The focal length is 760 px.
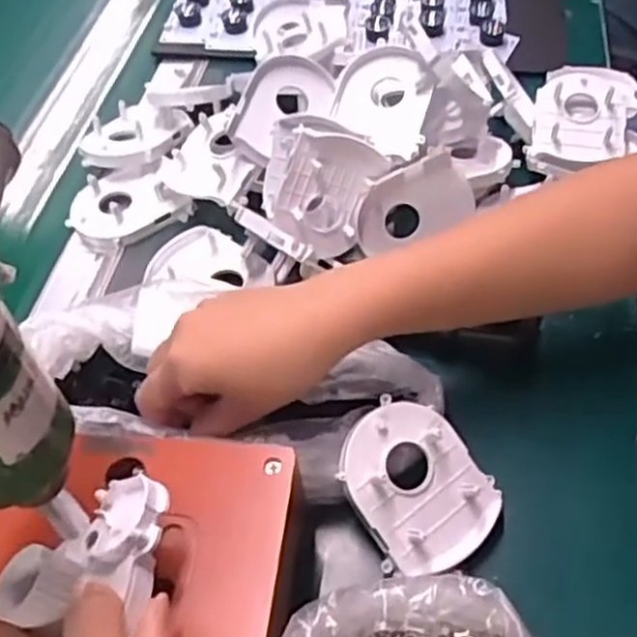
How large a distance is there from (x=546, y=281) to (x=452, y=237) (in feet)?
0.193

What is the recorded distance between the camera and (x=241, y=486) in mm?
351

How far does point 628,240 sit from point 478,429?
0.136m

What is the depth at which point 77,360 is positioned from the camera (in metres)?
0.452

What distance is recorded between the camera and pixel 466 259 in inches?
15.19

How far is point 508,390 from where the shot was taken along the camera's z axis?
44.7 centimetres

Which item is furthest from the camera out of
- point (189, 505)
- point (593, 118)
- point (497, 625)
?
point (593, 118)

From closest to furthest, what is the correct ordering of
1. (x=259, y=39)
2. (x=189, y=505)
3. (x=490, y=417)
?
(x=189, y=505)
(x=490, y=417)
(x=259, y=39)

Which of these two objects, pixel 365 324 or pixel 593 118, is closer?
pixel 365 324

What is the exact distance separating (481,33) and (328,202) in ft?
0.833

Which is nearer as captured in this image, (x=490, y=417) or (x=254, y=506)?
(x=254, y=506)

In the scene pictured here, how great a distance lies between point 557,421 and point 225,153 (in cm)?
28.5

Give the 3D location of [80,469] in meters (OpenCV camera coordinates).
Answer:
(-0.107, 0.068, 0.357)

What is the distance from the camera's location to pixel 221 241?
1.705 feet

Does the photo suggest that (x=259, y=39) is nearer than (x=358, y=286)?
No

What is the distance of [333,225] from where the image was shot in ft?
1.634

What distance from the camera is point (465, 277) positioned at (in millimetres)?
391

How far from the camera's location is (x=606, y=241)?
380 mm

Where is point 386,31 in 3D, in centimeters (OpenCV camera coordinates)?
(5.9, -24.9, 64.4)

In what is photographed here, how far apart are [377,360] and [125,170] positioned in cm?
25.7

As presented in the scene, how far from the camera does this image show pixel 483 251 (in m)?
0.383

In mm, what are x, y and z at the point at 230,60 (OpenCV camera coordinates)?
(-75, -225, 658)

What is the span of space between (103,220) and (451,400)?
10.71 inches
